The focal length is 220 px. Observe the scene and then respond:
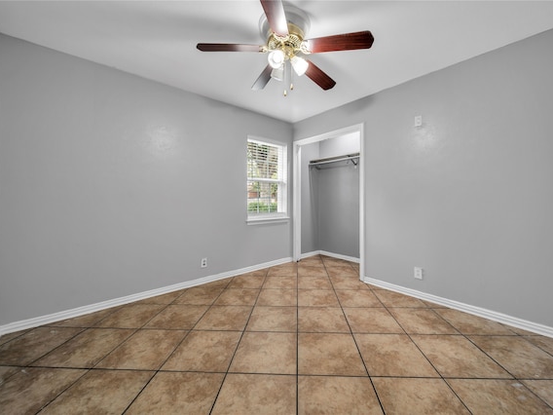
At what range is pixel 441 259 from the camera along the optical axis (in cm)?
225

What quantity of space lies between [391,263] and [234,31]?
295 cm

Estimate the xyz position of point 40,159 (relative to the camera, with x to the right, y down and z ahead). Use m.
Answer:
(-2.10, -0.43, 2.13)

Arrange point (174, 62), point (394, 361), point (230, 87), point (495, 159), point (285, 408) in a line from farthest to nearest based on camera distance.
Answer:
point (230, 87)
point (174, 62)
point (495, 159)
point (394, 361)
point (285, 408)

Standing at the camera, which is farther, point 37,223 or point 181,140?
point 181,140

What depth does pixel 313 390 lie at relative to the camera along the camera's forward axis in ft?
4.19

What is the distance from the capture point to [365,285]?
2833mm

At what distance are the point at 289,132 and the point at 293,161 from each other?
515mm

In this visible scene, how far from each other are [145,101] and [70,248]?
5.64 ft

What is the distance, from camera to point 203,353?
164 centimetres

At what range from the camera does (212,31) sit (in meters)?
1.89

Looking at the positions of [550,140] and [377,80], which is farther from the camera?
[377,80]

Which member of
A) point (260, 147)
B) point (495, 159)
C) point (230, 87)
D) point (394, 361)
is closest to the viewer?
point (394, 361)

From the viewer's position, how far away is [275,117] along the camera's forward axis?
3731mm

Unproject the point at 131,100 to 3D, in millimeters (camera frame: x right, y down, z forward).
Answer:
(-1576, -1178, 2548)

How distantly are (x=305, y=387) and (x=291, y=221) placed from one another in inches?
110

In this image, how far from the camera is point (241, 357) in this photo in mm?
1584

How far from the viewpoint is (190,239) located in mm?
2948

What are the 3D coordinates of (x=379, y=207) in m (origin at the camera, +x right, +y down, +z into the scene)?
(1.37, -0.01, 2.80)

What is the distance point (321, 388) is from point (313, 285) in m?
1.59

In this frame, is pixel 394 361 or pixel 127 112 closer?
pixel 394 361

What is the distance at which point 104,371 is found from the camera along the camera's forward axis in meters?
1.51

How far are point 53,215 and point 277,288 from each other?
7.78ft
